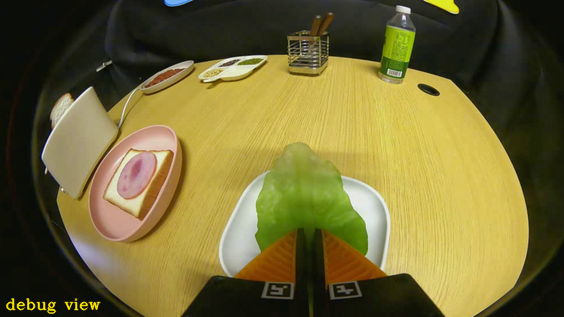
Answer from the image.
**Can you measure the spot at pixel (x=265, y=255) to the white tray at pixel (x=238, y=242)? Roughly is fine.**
6cm

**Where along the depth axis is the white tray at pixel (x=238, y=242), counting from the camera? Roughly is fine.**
16cm

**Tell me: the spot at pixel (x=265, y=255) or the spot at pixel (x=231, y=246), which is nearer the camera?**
the spot at pixel (x=265, y=255)

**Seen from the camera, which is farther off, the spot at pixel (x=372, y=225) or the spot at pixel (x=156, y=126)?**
the spot at pixel (x=156, y=126)

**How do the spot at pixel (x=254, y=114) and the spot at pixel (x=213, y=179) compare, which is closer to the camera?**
the spot at pixel (x=213, y=179)

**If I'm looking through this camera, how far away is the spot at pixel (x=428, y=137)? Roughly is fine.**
22cm

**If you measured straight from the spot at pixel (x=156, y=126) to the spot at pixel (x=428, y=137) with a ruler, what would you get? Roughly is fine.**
42cm

